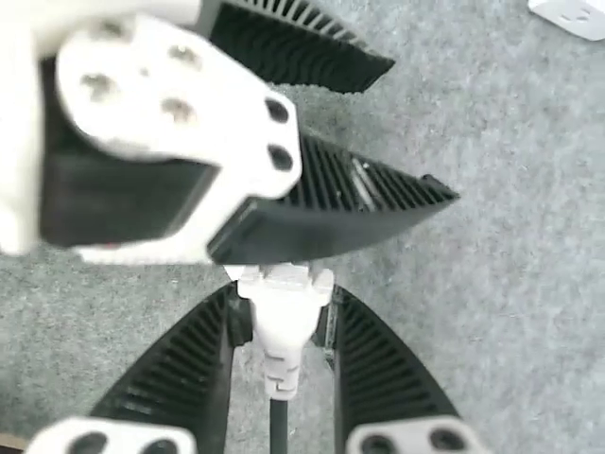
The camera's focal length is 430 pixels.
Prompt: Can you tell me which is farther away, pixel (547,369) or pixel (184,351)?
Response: Pixel (547,369).

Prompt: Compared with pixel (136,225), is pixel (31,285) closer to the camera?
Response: No.

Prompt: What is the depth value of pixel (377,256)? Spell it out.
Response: Twenty-five centimetres.

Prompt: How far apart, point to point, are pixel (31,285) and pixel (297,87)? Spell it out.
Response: Seventeen centimetres.

